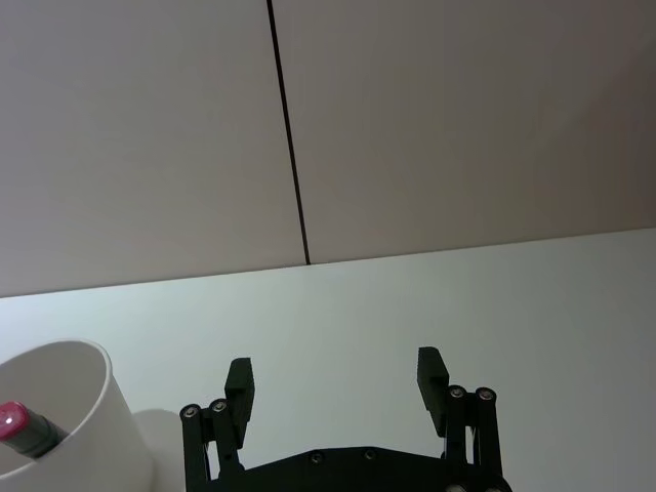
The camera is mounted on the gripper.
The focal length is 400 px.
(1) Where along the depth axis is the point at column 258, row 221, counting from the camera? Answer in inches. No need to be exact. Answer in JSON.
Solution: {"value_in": 19}
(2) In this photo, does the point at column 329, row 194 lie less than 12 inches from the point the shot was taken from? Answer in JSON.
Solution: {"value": false}
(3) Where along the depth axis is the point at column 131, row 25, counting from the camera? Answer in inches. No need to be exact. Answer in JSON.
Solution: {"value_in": 14}
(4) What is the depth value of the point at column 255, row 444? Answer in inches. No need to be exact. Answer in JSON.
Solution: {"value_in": 13}
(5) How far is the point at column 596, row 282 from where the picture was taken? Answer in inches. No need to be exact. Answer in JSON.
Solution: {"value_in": 18}
